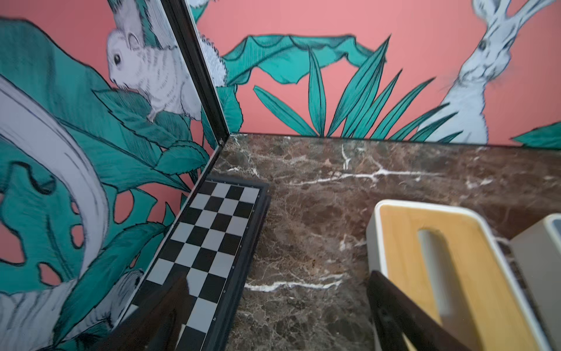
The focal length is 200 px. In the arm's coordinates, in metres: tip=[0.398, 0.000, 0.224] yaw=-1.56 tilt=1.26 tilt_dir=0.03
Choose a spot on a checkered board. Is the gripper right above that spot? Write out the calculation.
Checkered board: pixel (209, 243)
Spot straight below the gripper: (289, 341)
Gap right in the image ≈ -0.112 m
Gap up in the image ≈ 0.103 m
Image right, in the arm's axes = (cos(yaw), sin(yaw)) = (cos(-1.56), sin(-1.56)) = (0.011, -1.000)
Image up, in the arm's axes = (-sin(yaw), cos(yaw)) = (1.000, 0.011)
Move = gap right · image right + gap up · image up = -0.112 · (0.011, -1.000) + 0.103 · (1.000, 0.011) = (0.102, 0.113) m
New position = tip + move = (0.398, 0.000) + (0.102, 0.113) = (0.500, 0.113) m
Length of the move = √(0.102² + 0.113²) = 0.152 m
Lined up (within 0.02 m)? 0.152 ≥ 0.02, so no
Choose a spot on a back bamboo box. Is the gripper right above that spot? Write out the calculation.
Back bamboo box: pixel (473, 257)
Spot straight below the gripper: (289, 341)
Gap right in the image ≈ 0.223 m
Gap up in the image ≈ 0.063 m
Image right, in the arm's axes = (cos(yaw), sin(yaw)) = (cos(-1.56), sin(-1.56)) = (0.011, -1.000)
Image up, in the arm's axes = (-sin(yaw), cos(yaw)) = (1.000, 0.011)
Move = gap right · image right + gap up · image up = 0.223 · (0.011, -1.000) + 0.063 · (1.000, 0.011) = (0.065, -0.222) m
New position = tip + move = (0.398, 0.000) + (0.065, -0.222) = (0.463, -0.222) m
Length of the move = √(0.065² + (-0.222)²) = 0.231 m
Lined up (within 0.02 m)? 0.231 ≥ 0.02, so no
